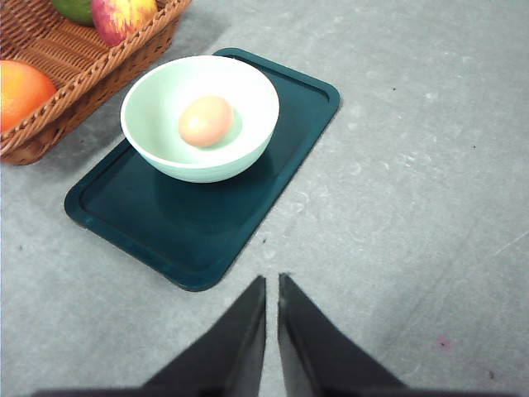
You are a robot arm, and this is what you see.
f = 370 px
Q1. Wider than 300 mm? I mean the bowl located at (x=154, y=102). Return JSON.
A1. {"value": false}

